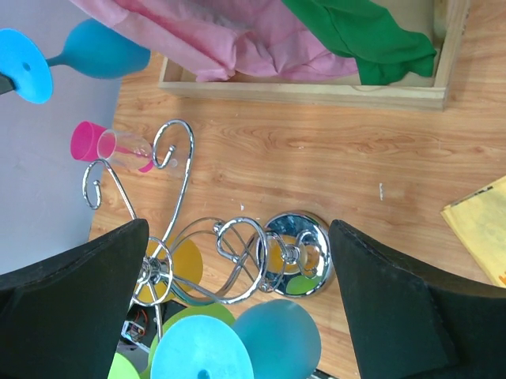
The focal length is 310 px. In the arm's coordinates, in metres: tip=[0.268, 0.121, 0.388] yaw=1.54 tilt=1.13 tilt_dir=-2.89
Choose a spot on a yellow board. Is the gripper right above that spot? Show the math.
Yellow board: at (477, 217)
Spot straight below the gripper: (374, 240)
Gap right in the picture ≈ 0.130 m
Gap up in the picture ≈ 0.027 m
Picture right, in the arm's axes = (cos(yaw), sin(yaw)) = (cos(1.54), sin(1.54)) = (0.031, 1.000)
Picture up, in the arm's axes = (-sin(yaw), cos(yaw)) = (-1.000, 0.031)
Move = gap right × picture right + gap up × picture up = 0.130 × (0.031, 1.000) + 0.027 × (-1.000, 0.031) = (-0.023, 0.131) m
Target = tip + move = (0.268, 0.121) + (-0.023, 0.131) = (0.245, 0.252) m
Length of the move = √((-0.023)² + 0.131²) = 0.133 m
Lined up (within 0.02 m)? 0.133 ≥ 0.02, so no
